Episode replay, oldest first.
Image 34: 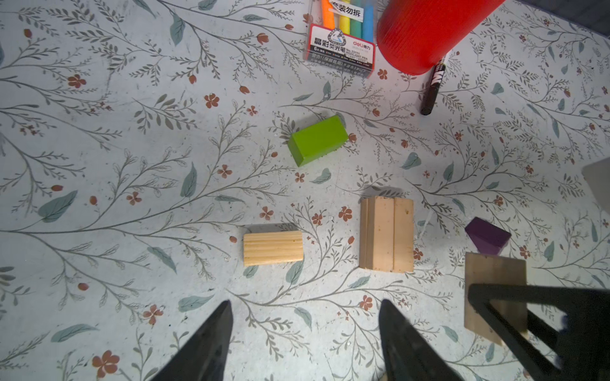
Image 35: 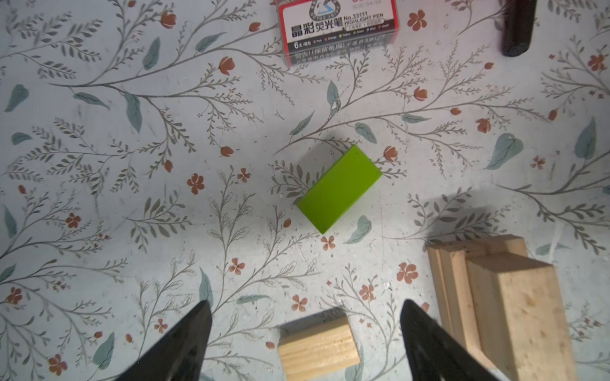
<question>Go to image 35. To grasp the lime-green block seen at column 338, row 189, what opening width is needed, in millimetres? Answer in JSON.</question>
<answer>{"result_mm": 30}</answer>
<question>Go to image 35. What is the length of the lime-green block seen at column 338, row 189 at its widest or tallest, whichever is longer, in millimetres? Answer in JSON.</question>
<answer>{"result_mm": 60}</answer>
